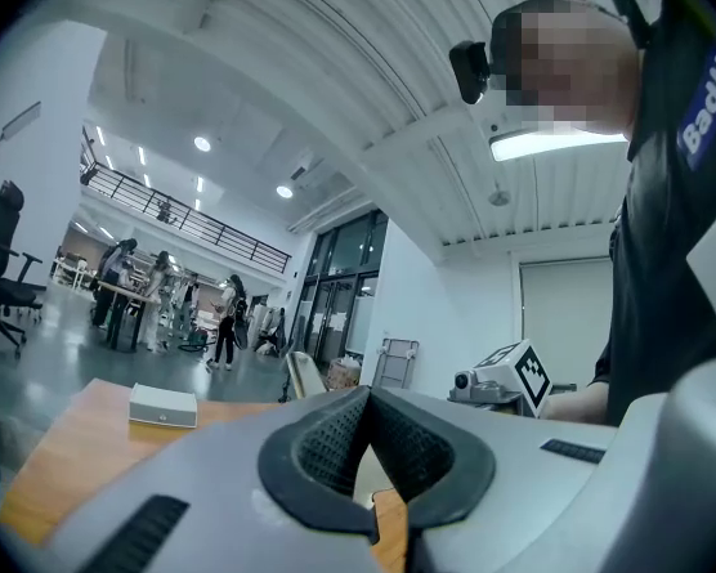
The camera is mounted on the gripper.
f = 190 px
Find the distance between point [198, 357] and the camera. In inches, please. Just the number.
115.3
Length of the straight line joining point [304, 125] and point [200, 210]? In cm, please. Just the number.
518.8
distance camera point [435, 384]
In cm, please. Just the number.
234.9
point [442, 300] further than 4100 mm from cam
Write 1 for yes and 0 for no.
0
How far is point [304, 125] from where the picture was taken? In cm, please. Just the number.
127.8
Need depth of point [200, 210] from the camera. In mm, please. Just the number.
4469
